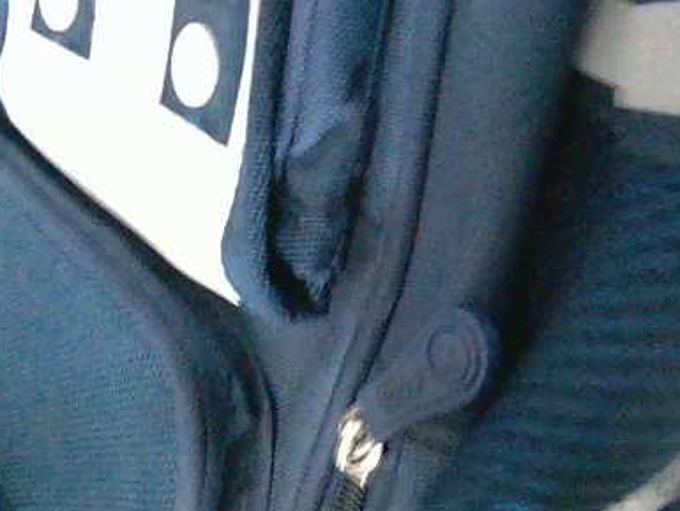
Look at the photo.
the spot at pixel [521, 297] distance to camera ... 10.4cm
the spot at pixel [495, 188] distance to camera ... 10.2cm
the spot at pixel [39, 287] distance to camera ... 21.0cm
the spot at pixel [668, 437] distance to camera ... 8.7cm
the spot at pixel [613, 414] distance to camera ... 8.5cm
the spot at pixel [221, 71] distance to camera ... 13.9cm
